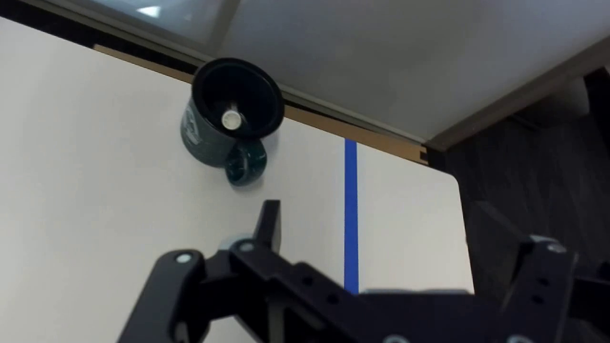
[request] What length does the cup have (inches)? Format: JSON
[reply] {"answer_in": 5.1}
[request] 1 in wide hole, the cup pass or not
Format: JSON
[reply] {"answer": false}
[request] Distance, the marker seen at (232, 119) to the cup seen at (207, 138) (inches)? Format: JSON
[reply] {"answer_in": 1.8}
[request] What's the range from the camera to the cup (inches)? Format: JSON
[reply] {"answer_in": 14.8}
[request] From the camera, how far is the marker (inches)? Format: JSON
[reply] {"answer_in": 13.7}
